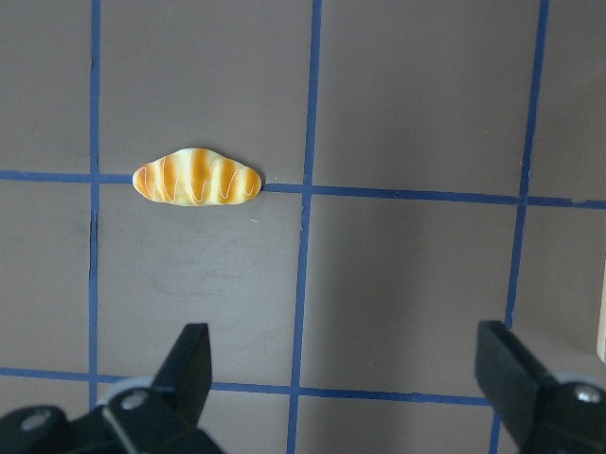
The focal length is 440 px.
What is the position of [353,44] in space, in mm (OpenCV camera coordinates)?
(44, -185, 453)

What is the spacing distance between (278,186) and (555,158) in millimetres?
292

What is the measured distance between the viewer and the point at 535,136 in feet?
1.511

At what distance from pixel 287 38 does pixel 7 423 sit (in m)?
0.433

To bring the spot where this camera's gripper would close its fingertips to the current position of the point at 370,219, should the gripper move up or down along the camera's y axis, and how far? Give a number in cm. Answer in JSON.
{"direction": "up", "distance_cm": 4.5}

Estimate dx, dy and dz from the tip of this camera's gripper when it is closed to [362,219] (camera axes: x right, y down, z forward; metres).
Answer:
(0.044, -0.045, 0.316)

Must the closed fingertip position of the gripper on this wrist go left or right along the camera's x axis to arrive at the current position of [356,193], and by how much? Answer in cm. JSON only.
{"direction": "right", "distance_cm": 3.7}

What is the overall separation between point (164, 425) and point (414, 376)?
452 mm

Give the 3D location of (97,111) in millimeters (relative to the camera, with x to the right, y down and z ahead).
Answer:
(-226, -121, 467)

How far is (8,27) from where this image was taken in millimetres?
459

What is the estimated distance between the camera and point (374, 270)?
482 millimetres

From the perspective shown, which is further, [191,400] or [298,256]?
[298,256]

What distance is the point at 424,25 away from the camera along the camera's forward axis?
45.0cm

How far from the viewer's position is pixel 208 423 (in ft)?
1.674

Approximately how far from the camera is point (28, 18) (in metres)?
0.458

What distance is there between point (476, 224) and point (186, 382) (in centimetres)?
41.6

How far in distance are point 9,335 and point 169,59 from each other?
359 millimetres

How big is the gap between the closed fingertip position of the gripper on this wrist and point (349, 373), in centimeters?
36.3

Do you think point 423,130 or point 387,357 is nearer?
point 423,130

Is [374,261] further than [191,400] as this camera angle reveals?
Yes

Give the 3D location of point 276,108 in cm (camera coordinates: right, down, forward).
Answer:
(-3.6, -12.2, 46.2)

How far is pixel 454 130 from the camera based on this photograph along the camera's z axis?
0.462 meters

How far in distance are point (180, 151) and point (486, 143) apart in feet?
1.033

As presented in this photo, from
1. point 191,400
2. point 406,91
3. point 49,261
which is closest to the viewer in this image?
point 191,400

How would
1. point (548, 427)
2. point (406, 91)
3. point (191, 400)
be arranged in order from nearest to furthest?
point (548, 427) < point (191, 400) < point (406, 91)

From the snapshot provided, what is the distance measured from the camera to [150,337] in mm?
498

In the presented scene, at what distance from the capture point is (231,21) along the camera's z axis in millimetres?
453
